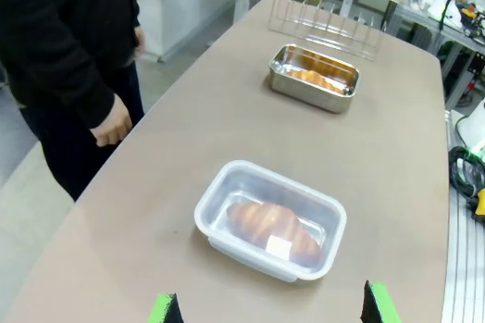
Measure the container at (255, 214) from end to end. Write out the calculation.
Real size ~ 19.7 cm
Edge pixels: (204, 194), (336, 252)
Apparent size = sqrt((336 - 204)**2 + (252 - 194)**2) = 144 px
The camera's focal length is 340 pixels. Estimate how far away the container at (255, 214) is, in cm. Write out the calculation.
Distance = focal length * real size / apparent size = 340 * 19.7 / 144 = 46.5 cm
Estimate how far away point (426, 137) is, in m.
0.683
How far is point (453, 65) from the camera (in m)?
1.961
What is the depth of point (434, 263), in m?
0.509
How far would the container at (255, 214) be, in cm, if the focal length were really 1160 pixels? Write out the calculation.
Distance = focal length * real size / apparent size = 1160 * 19.7 / 144 = 158.7 cm
